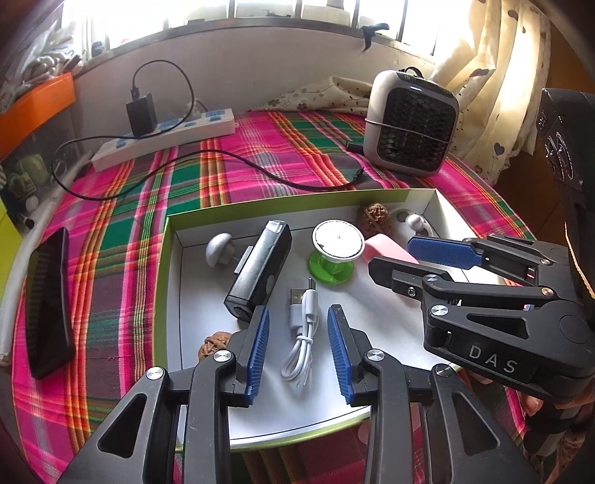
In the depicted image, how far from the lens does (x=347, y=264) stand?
0.530 feet

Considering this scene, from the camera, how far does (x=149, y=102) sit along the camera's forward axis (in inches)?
9.51

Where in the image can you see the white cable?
(303, 335)

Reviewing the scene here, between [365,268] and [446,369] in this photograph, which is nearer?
[446,369]

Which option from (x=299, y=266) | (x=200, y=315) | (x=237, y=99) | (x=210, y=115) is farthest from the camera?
(x=237, y=99)

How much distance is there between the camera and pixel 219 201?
0.204 metres

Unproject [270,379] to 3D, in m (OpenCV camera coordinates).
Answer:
(-0.015, 0.071, 0.115)

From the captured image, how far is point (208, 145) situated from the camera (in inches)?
11.18

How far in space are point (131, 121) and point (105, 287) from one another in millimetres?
272

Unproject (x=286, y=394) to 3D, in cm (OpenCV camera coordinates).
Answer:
(-0.6, 7.8, 11.0)

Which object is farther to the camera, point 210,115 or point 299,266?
point 210,115

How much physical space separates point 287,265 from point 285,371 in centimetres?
7.5

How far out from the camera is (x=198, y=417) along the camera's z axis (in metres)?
0.049

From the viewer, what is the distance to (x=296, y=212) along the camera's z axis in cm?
17.2

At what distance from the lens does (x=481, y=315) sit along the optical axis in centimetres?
6.1

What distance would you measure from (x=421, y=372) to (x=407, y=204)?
0.561 feet

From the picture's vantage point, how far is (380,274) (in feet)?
0.434

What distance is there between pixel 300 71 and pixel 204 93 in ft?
0.695
